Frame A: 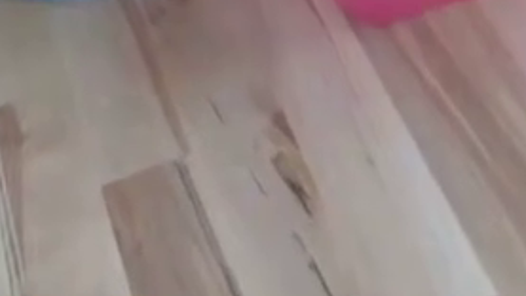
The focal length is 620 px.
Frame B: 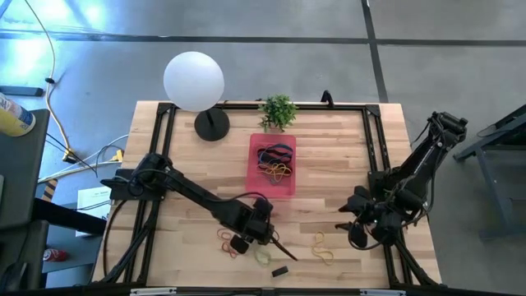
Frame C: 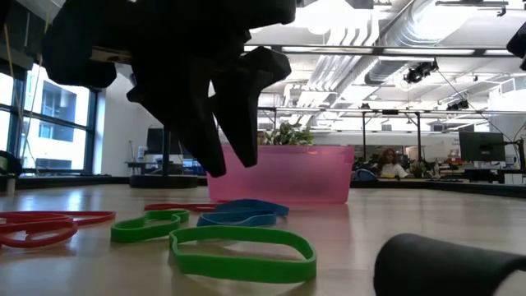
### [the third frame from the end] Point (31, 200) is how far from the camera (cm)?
27.1 centimeters

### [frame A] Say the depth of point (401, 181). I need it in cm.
26.7 centimeters

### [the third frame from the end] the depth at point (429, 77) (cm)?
28.9 centimeters

